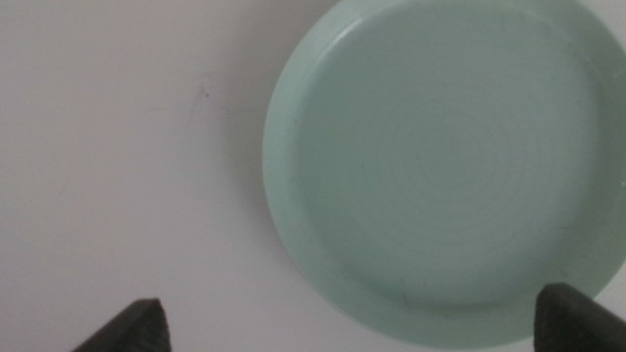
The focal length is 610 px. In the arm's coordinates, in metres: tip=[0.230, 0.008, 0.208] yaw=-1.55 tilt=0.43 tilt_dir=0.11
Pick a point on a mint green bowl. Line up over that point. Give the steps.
Mint green bowl: at (460, 139)
Where the gripper would land: (366, 258)
Error right in the image ≈ 0.048 m
Error up in the image ≈ 0.056 m
Image right, in the arm's axes = (cos(yaw), sin(yaw)) = (cos(-1.55), sin(-1.55)) = (0.021, -1.000)
Image up, in the arm's axes = (-sin(yaw), cos(yaw)) = (1.000, 0.021)
Move = error right * image right + error up * image up = 0.048 * (0.021, -1.000) + 0.056 * (1.000, 0.021) = (0.057, -0.047) m
New position = tip + move = (0.230, 0.008) + (0.057, -0.047) = (0.287, -0.039) m
Length of the move = sqrt(0.057^2 + (-0.047)^2) = 0.074 m
Lined up already (within 0.02 m)? 0.074 >= 0.02, so no
